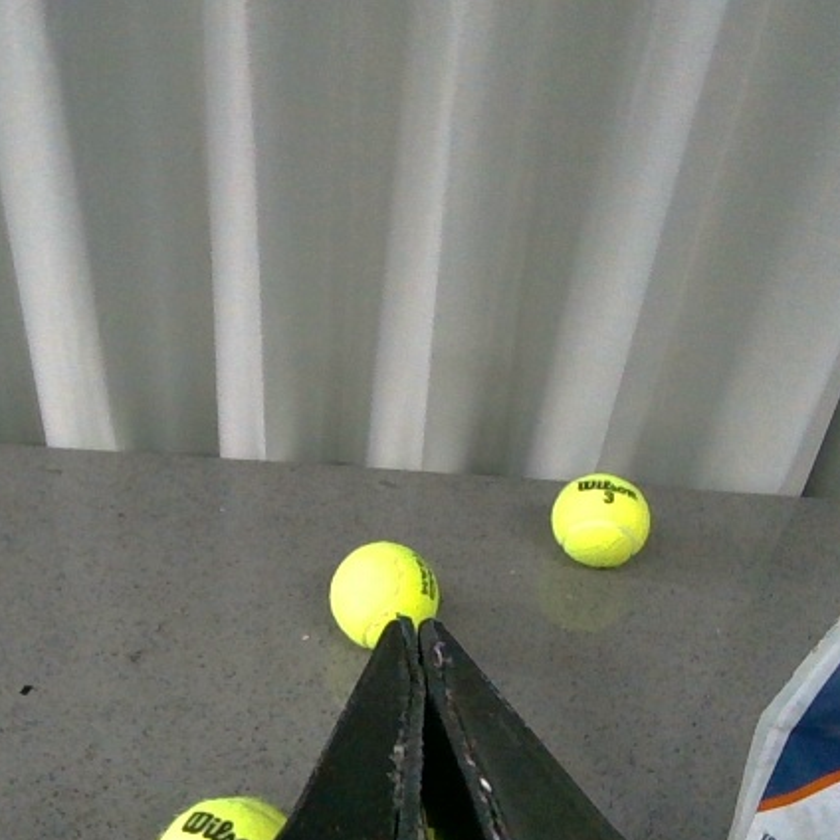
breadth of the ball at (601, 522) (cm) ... 7
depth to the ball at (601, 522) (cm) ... 55
